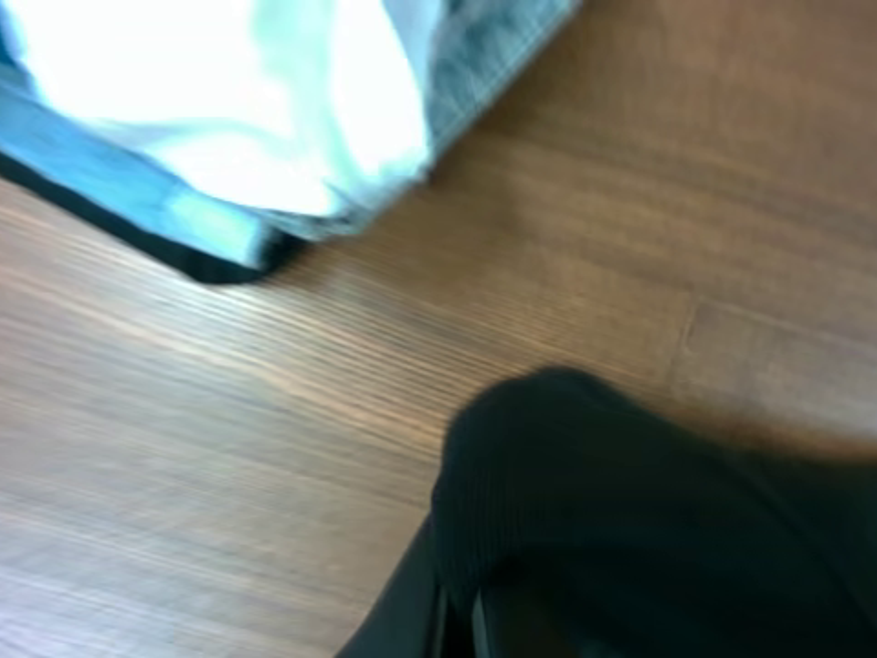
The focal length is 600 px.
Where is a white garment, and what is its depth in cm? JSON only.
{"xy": [260, 92], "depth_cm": 12.2}
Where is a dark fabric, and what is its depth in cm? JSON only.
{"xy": [698, 549], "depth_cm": 25.0}
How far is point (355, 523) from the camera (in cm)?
24.2
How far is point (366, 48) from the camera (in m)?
0.133
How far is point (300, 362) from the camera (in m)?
0.245
